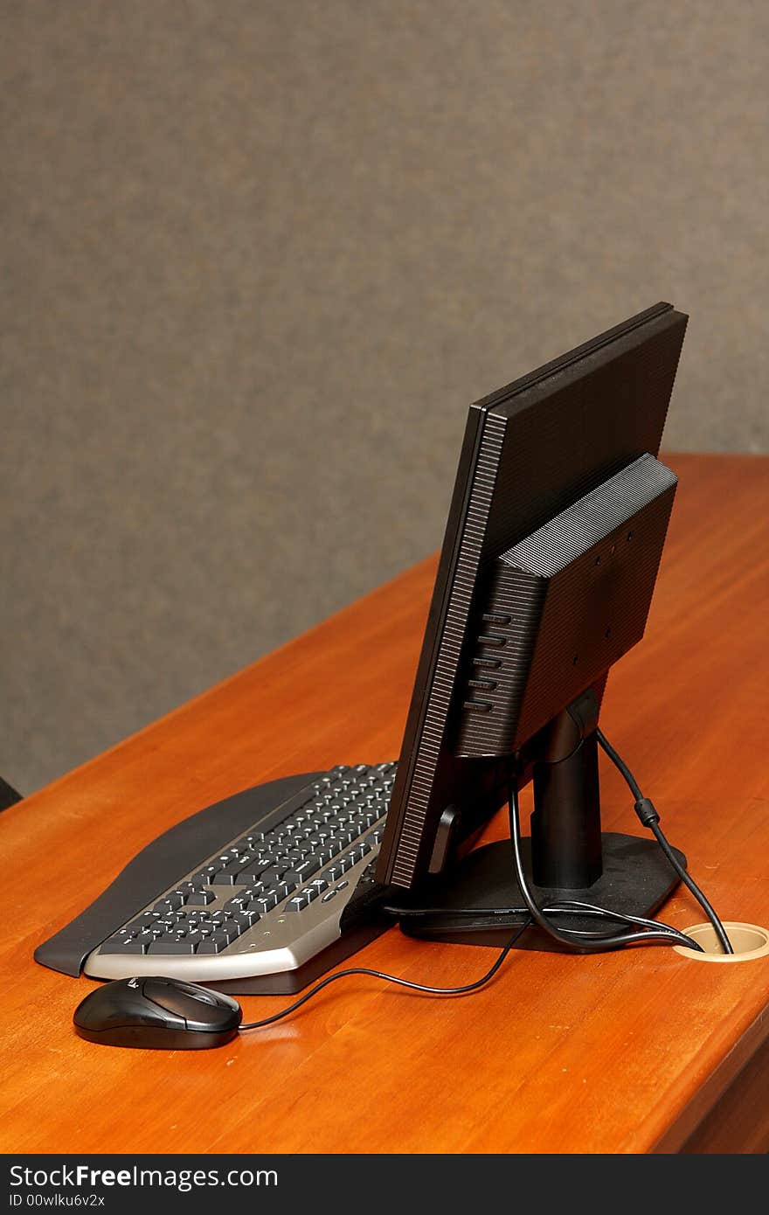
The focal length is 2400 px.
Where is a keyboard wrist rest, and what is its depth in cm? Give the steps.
Location: (168, 866)
Opposite edges: (37, 961), (323, 772)
Size in the image = sqrt((323 - 37)^2 + (961 - 772)^2) = 343 px
Actual size ≈ 24.0 cm
Depth = focal length * actual size / size in the image = 2400 * 24.0 / 343 = 167.9 cm
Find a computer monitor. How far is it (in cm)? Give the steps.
Location: (537, 633)
Opposite edges: (474, 940), (600, 336)
Size in the image = sqrt((600 - 474)^2 + (940 - 336)^2) = 617 px
Actual size ≈ 38.2 cm
Depth = focal length * actual size / size in the image = 2400 * 38.2 / 617 = 148.6 cm
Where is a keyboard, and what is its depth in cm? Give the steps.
Location: (264, 894)
Opposite edges: (69, 972), (383, 826)
Size in the image = sqrt((383 - 69)^2 + (972 - 826)^2) = 346 px
Actual size ≈ 22.7 cm
Depth = focal length * actual size / size in the image = 2400 * 22.7 / 346 = 157.5 cm
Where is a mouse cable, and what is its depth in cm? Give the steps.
Location: (392, 978)
Opposite edges: (239, 1030), (529, 925)
Size in the image = sqrt((529 - 239)^2 + (1030 - 925)^2) = 308 px
Actual size ≈ 19.2 cm
Depth = focal length * actual size / size in the image = 2400 * 19.2 / 308 = 149.6 cm
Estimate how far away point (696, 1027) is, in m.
1.427
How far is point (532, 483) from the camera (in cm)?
144.3
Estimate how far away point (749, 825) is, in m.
1.714
